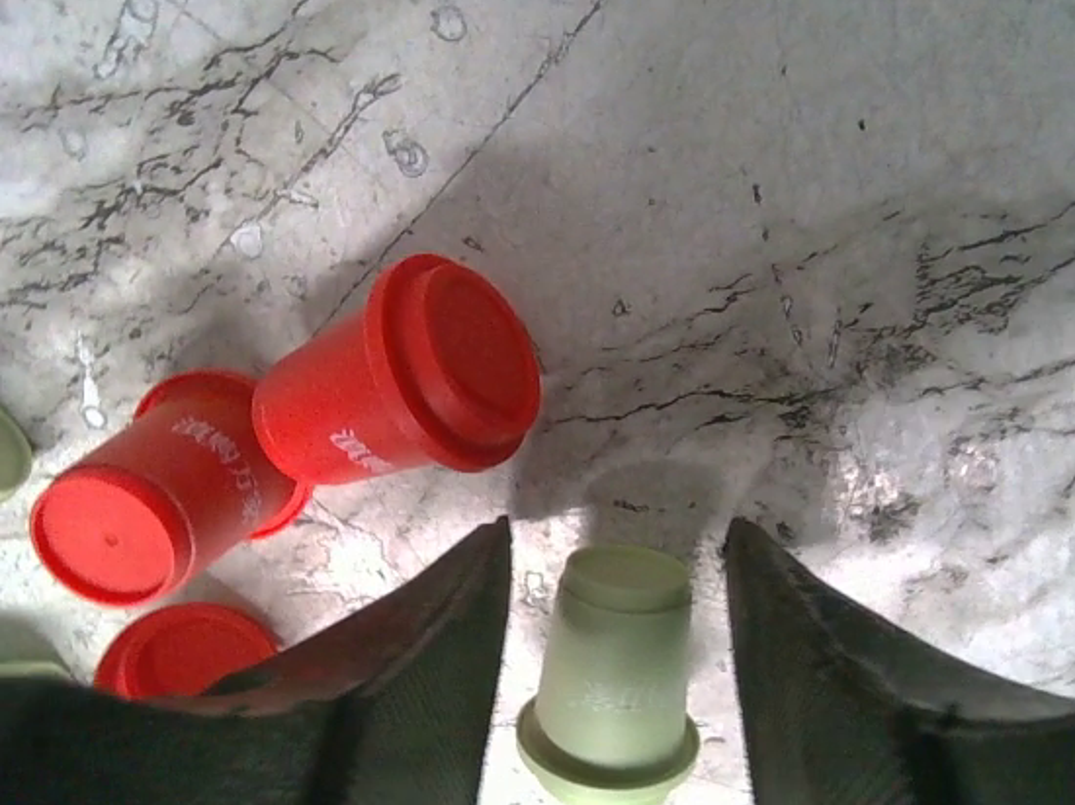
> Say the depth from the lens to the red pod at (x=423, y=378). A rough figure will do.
about 11 cm
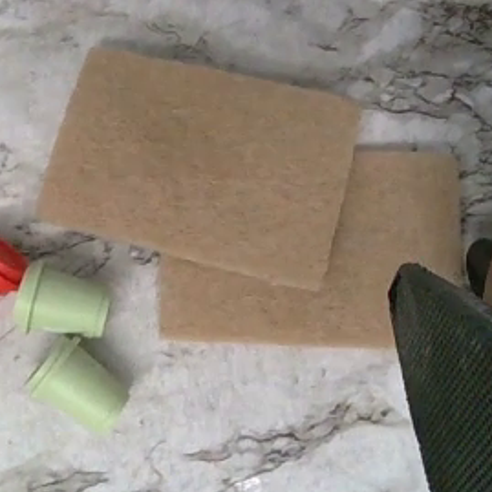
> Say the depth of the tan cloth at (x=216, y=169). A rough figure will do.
about 36 cm
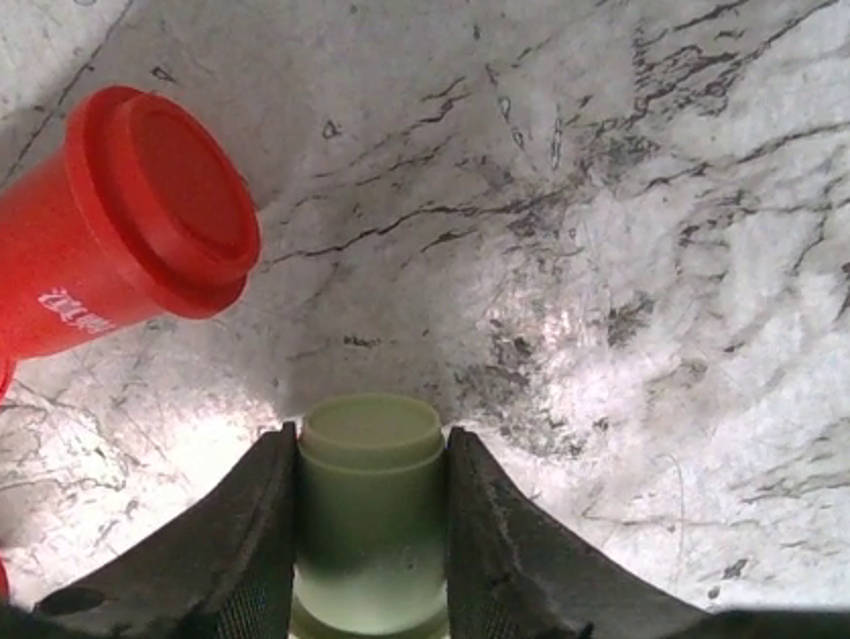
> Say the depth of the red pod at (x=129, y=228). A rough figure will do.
about 11 cm
